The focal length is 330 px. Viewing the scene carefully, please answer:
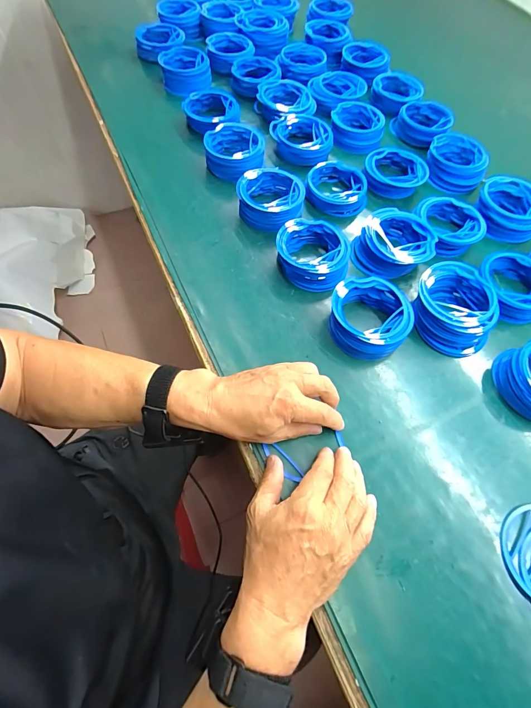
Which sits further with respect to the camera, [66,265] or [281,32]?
[66,265]

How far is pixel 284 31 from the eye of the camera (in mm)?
724

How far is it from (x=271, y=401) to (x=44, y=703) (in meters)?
0.26

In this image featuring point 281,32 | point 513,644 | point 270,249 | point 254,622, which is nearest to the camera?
point 254,622

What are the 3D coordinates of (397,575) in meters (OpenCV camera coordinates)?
(0.126, 0.210, 0.318)

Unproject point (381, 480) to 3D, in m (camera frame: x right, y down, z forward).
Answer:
(0.123, 0.135, 0.357)

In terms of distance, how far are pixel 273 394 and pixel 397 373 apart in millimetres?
182

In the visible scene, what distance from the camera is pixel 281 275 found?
0.47 m

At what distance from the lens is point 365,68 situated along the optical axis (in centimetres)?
72.5

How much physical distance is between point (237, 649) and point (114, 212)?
1636mm

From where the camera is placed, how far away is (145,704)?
383mm

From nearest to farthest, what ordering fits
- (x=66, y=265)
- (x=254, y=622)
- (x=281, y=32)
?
(x=254, y=622) → (x=281, y=32) → (x=66, y=265)

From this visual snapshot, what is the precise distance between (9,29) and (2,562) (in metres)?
1.38

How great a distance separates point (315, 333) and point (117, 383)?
9.67 inches

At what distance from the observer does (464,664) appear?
11.45 inches

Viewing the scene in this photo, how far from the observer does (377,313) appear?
45.3 centimetres

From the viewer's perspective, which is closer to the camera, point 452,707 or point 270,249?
point 452,707

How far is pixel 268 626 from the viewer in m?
0.26

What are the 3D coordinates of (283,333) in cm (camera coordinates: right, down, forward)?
(2.3, -2.7, 43.4)

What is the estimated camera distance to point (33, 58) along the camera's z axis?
101.0 centimetres

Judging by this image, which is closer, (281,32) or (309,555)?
(309,555)

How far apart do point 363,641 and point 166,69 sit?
0.93 m

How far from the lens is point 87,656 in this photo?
0.28 metres
